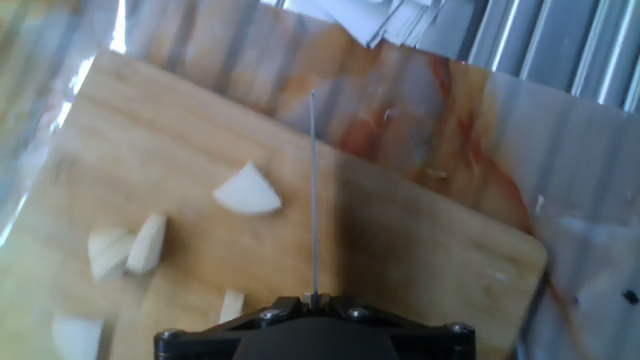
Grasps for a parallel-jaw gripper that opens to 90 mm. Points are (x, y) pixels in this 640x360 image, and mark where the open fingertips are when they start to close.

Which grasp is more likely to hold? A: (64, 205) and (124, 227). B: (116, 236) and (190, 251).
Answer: B

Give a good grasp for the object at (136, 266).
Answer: [[129, 236], [179, 249]]

